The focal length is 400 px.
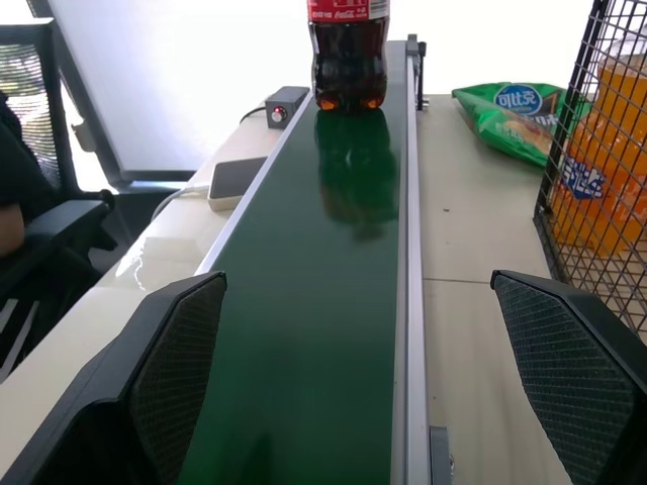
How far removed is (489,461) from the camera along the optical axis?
172mm

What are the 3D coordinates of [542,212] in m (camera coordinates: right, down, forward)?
(0.170, -0.025, 0.305)

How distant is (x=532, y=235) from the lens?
300mm

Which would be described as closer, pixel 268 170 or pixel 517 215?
pixel 268 170

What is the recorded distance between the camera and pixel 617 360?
0.061m

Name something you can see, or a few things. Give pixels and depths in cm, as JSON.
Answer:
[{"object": "green chip bag", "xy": [511, 114], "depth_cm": 40.5}, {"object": "small black box", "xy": [283, 104], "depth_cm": 48.7}, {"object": "flat phone-like slab", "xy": [237, 181], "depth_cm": 36.7}]

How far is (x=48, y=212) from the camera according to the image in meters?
0.668

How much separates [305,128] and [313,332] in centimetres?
19.8

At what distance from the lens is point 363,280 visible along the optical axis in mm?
160

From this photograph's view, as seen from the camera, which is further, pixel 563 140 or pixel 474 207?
pixel 474 207

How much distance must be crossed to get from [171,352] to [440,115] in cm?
50.2

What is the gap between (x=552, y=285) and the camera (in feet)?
0.270

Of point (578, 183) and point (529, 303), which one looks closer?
point (529, 303)

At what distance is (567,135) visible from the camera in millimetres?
268

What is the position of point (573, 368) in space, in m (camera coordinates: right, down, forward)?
(0.045, 0.022, 0.070)

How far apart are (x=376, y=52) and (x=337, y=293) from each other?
0.685ft

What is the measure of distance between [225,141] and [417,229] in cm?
37.3

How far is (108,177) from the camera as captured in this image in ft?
3.338
